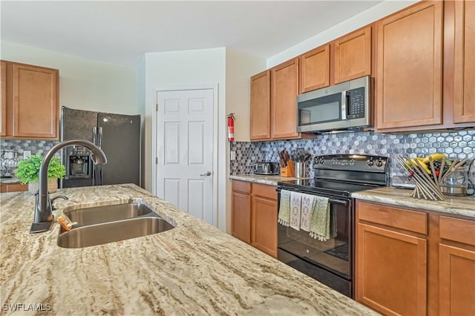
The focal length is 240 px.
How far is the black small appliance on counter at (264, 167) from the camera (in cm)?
319.9
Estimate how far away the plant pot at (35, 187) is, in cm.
171.2
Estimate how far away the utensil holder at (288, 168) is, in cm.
293.6
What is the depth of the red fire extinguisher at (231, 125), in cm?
314.8
